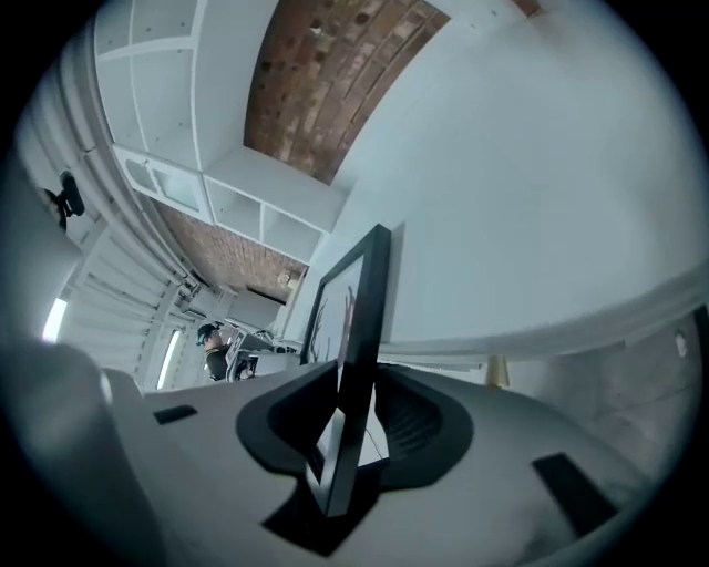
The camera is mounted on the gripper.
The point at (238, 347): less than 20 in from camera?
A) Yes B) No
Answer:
A
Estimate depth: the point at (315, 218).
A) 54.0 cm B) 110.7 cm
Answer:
A
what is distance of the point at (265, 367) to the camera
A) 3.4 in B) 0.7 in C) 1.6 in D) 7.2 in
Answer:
D
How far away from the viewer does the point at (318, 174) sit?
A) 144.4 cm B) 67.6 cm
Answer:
B
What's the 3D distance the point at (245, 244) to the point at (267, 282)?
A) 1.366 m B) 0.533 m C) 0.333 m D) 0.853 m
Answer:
D
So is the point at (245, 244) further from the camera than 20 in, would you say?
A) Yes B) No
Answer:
A
